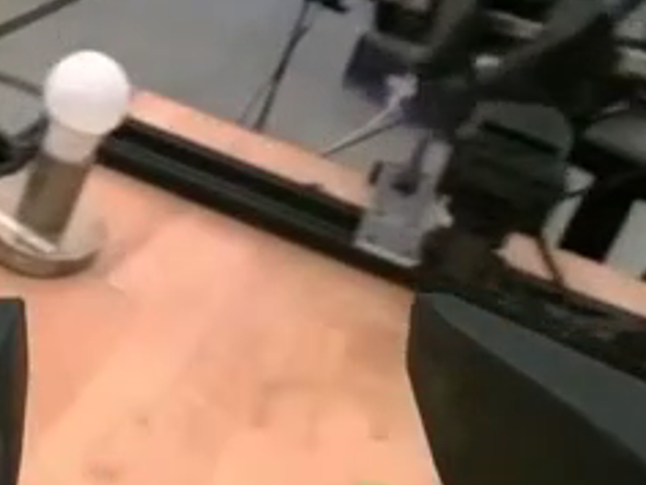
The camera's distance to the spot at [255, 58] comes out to 3.54 m.
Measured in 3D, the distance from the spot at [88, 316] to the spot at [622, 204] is 0.68 m.
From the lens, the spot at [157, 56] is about 3.25 m away.
